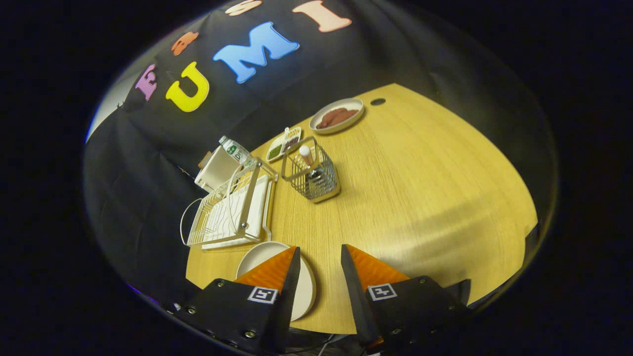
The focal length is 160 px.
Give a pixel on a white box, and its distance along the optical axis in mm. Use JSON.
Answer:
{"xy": [218, 168], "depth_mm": 556}

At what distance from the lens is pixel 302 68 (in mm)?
516

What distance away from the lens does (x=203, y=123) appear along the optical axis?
2.147 feet

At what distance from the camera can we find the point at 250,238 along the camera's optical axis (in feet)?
1.014

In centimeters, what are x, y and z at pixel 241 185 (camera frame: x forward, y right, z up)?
(57.9, -31.2, -0.3)

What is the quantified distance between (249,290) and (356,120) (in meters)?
0.504

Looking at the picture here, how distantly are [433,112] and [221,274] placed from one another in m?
0.764

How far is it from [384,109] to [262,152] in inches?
21.82

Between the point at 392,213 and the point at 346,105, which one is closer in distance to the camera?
the point at 392,213

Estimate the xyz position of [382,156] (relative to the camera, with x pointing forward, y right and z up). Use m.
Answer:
(0.314, 0.126, 0.065)

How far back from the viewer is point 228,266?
1.112 feet

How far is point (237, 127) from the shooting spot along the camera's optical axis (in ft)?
2.365

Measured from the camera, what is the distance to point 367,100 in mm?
523

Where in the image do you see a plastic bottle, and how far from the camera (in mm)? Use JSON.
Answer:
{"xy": [235, 148], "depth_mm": 540}

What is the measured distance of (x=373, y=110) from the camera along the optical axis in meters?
0.449

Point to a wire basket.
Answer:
[312,173]

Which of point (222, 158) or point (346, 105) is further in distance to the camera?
point (222, 158)

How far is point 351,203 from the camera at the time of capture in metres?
0.287

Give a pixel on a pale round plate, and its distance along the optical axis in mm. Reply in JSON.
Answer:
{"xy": [257, 257], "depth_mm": 295}

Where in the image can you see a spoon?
[305, 152]

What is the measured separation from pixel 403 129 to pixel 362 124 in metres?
0.139

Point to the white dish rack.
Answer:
(232, 207)

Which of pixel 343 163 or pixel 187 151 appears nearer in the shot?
pixel 343 163
